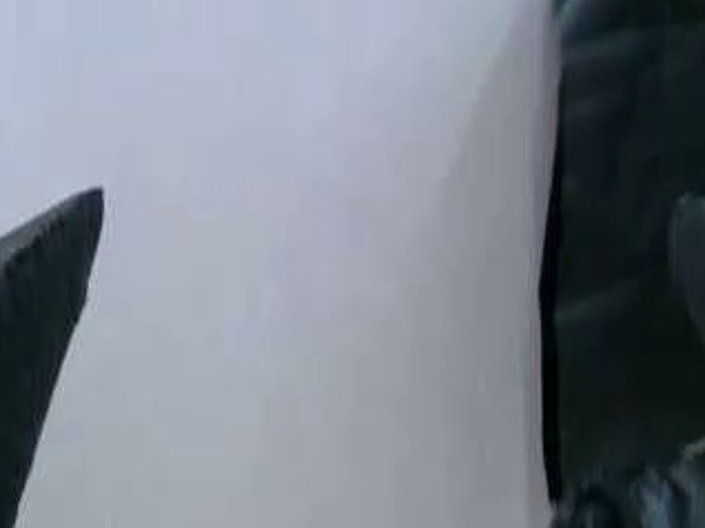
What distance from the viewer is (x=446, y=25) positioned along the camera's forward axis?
47.3cm

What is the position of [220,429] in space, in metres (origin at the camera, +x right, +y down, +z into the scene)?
(-0.101, 0.094, 0.549)

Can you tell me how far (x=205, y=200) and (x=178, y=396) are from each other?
0.118 meters

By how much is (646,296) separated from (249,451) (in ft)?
0.974

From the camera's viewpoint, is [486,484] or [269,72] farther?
[486,484]

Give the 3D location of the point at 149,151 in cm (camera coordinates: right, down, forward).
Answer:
(-14.1, -5.9, 49.1)

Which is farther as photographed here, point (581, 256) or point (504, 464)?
point (504, 464)

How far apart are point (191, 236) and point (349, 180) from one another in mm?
116

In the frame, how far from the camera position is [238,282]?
20.40 inches

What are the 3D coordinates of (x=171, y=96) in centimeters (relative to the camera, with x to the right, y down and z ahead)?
(-12.3, -8.6, 48.1)

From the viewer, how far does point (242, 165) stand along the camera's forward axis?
19.49 inches

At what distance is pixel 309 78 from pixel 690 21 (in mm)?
236

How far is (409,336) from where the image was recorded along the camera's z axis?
1.745 ft

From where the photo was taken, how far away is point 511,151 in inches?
19.58

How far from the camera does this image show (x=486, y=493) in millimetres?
574

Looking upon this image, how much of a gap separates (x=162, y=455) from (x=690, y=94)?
0.415m

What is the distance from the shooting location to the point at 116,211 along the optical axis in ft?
1.644

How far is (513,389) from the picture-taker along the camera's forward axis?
550mm

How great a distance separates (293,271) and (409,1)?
0.535 ft

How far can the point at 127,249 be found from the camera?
1.671ft
